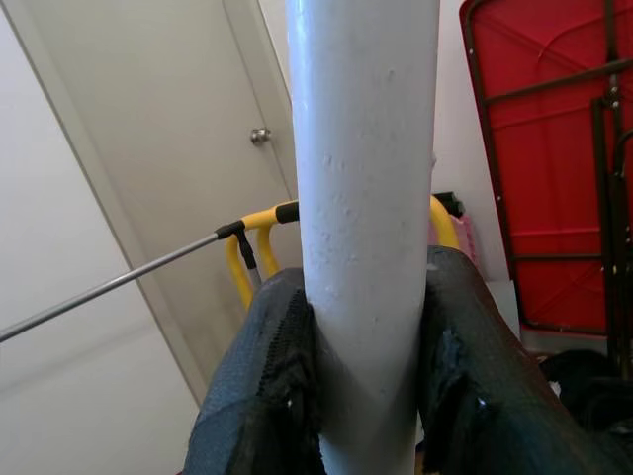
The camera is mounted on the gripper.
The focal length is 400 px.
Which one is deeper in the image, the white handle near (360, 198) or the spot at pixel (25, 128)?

The spot at pixel (25, 128)

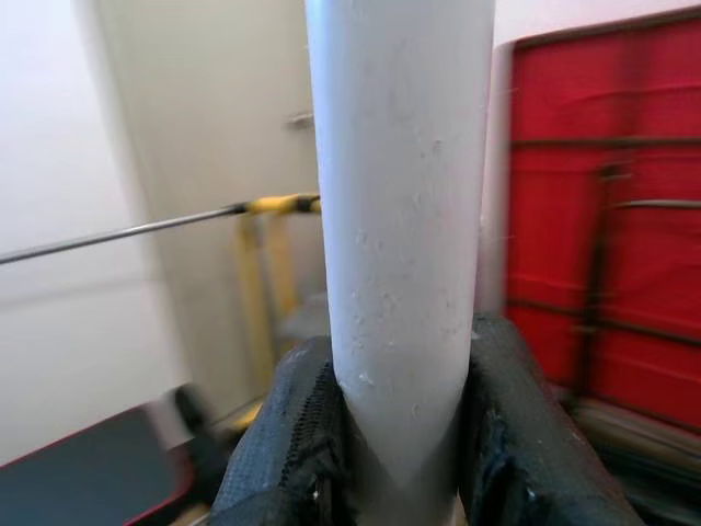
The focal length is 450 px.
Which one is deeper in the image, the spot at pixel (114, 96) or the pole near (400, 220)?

The spot at pixel (114, 96)

